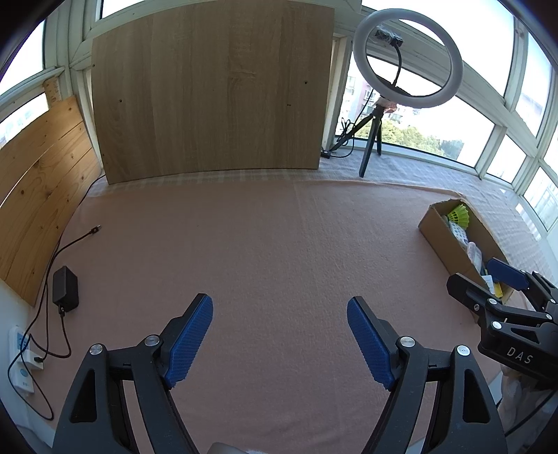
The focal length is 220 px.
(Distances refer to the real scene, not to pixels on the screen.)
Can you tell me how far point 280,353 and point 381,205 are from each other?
36.6 cm

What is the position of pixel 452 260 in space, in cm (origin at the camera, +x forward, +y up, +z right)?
(31.4, -4.2, 33.3)

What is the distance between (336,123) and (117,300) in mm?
624

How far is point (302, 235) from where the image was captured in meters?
0.36

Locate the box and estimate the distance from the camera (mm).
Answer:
[443,241], 334 mm

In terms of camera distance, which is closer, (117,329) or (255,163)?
(117,329)

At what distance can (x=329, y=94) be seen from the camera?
0.45 meters

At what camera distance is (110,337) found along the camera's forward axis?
0.21m

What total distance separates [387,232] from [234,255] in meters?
0.29

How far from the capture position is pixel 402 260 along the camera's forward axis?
341mm

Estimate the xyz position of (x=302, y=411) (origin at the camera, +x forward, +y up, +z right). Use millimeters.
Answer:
(190, -201, 26)

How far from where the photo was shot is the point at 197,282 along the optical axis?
0.29 metres

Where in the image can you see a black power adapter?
[66,288]

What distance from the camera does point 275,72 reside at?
0.34 metres

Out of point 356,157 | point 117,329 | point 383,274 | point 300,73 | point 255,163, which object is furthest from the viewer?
point 356,157

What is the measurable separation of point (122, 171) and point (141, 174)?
0.06 m

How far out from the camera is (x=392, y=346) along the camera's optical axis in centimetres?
6.8

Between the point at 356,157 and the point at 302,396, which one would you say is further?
the point at 356,157

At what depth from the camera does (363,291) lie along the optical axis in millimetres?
299

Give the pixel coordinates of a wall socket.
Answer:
(21, 381)
